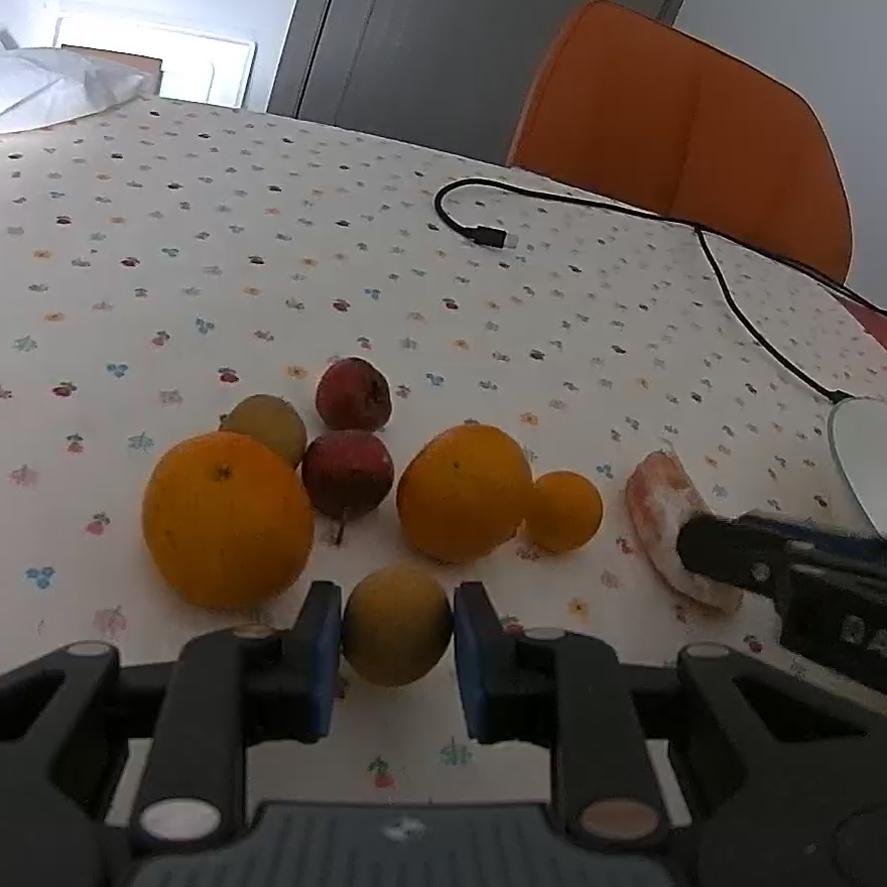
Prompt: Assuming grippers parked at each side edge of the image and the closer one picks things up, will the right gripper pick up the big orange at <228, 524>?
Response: no

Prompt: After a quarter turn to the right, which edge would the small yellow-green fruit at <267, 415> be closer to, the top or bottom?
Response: top

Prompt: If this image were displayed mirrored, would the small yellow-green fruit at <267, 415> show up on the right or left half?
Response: right

